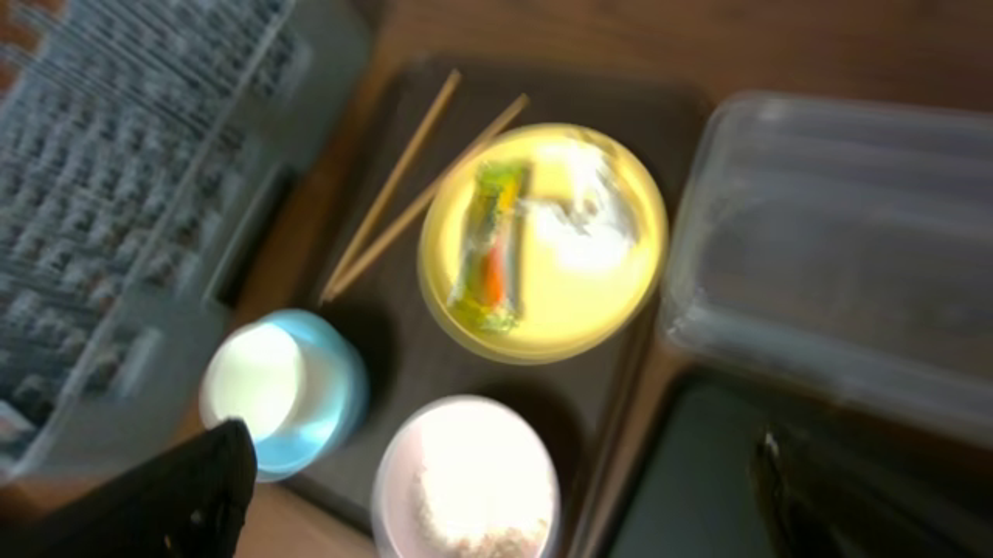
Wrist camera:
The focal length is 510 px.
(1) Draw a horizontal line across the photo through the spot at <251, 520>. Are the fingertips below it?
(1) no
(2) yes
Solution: 1
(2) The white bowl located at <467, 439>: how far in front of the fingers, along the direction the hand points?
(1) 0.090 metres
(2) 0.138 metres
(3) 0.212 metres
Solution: 3
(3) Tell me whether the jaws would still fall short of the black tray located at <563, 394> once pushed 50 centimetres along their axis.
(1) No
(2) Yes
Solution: 1
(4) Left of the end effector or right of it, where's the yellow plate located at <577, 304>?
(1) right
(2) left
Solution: 1
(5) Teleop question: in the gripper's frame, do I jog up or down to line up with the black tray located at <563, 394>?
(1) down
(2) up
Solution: 1
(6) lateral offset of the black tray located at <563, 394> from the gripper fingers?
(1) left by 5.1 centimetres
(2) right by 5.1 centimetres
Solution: 2
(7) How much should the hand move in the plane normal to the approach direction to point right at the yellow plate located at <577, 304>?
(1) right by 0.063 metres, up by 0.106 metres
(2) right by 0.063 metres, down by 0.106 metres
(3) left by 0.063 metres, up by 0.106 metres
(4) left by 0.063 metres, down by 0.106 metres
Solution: 2
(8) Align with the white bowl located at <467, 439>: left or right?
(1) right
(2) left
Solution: 2
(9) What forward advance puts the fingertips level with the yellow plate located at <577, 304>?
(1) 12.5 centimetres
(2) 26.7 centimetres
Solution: 2
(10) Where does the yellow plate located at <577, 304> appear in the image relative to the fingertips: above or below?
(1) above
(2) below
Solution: 1
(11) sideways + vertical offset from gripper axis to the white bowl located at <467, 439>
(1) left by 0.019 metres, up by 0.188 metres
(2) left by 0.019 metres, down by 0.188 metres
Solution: 2
